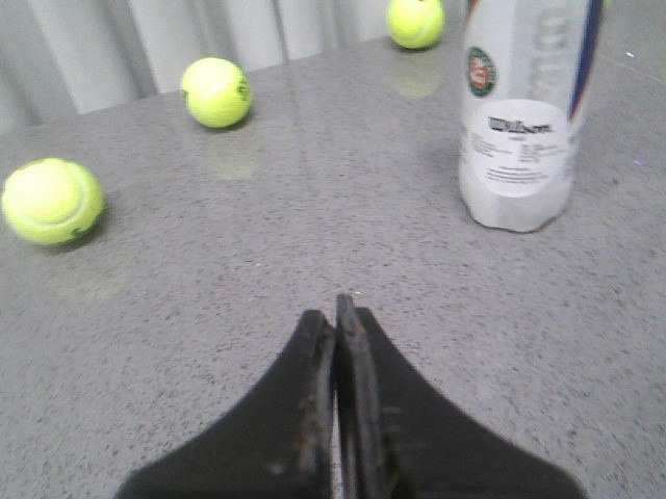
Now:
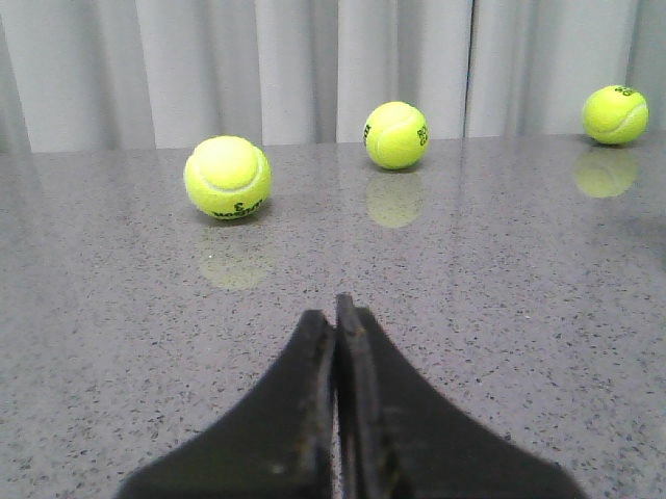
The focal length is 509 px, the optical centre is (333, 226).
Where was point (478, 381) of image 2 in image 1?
hidden
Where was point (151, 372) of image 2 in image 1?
[48, 454]
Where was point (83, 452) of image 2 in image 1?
out of view
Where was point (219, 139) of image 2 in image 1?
[31, 170]
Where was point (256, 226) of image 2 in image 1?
[100, 243]
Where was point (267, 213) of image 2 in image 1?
[108, 222]
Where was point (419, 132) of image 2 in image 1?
[239, 89]
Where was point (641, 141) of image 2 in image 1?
[442, 39]
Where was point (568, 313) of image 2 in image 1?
[386, 278]
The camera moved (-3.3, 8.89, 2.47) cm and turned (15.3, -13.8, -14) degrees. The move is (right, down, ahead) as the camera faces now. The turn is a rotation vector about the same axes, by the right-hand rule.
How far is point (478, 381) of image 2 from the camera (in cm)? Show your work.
In image 1: hidden, so can't triangulate
Estimated depth ≈ 22.4 cm
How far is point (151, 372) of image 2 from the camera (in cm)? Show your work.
In image 1: (48, 454)
Lens distortion: small
Corrected for the turn = (48, 454) rotated by (-15.3, 13.8, 14) degrees = (102, 533)
Disparity in y = 533 - 372 = 161 px
Pixels from centre = 533 - 226 = 307 px
Depth = (focal length × move down - pixels from centre × move ahead) / disparity = (509 × 8.89 - 307 × 2.47) / 161 = (4525.01 - 758.29) / 161 = 3766.72 / 161 = 23.4 cm
